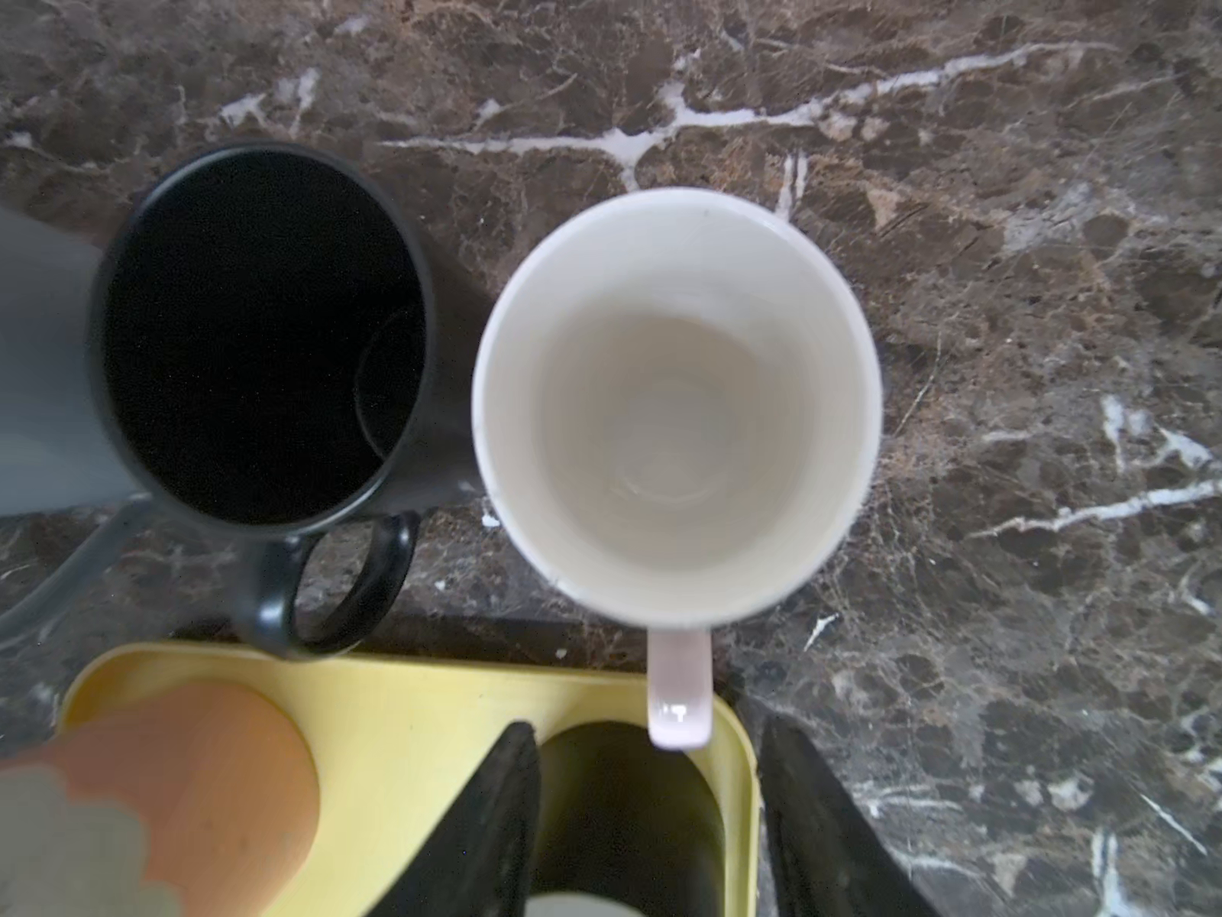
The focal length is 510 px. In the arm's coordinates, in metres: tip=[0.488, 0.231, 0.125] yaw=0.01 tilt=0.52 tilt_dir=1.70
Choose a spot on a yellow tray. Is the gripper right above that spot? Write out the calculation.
Yellow tray: pixel (395, 715)
Going straight down, the gripper lands at: (652, 697)
Offset right in the image ≈ -0.106 m
Offset up in the image ≈ -0.042 m
Image right, in the arm's axes = (cos(yaw), sin(yaw)) = (cos(0.01), sin(0.01)) = (1.000, 0.010)
Image up, in the arm's axes = (-sin(yaw), cos(yaw)) = (-0.010, 1.000)
Move = offset right × image right + offset up × image up = -0.106 × (1.000, 0.010) + (-0.042) × (-0.010, 1.000) = (-0.106, -0.043) m
Target = tip + move = (0.488, 0.231) + (-0.106, -0.043) = (0.382, 0.188) m
Length of the move = √((-0.106)² + (-0.043)²) = 0.114 m
Lined up (within 0.02 m)? 0.114 ≥ 0.02, so no
